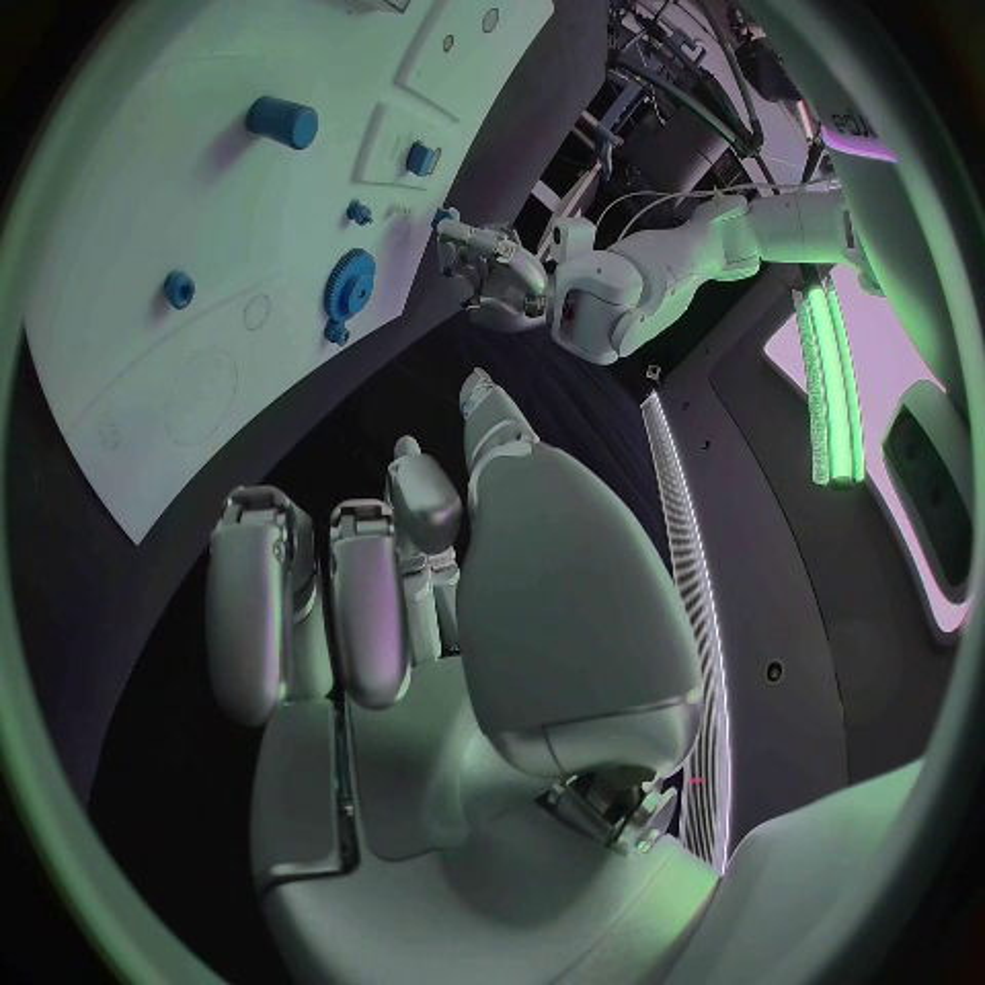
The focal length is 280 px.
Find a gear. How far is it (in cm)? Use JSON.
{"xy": [351, 273], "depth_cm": 20.8}
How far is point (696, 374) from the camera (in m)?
2.104
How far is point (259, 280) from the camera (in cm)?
12.4
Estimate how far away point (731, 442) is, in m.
1.479
